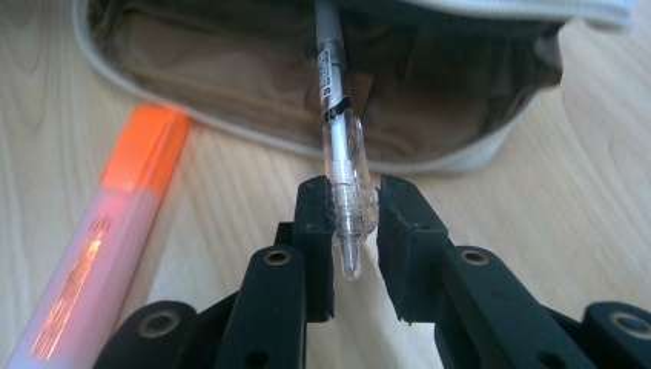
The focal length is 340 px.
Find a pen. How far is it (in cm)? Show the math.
Location: (343, 145)
Opposite edges: (323, 142), (363, 135)
Size in pixels = sqrt((363 - 323)^2 + (142 - 135)^2) = 41 px
Physical size: about 1.4 cm
Distance = focal length * physical size / size in pixels = 340 * 1.4 / 41 = 11.6 cm
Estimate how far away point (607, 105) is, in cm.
15.6
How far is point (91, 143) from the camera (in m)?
0.15
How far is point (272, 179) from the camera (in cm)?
14.3
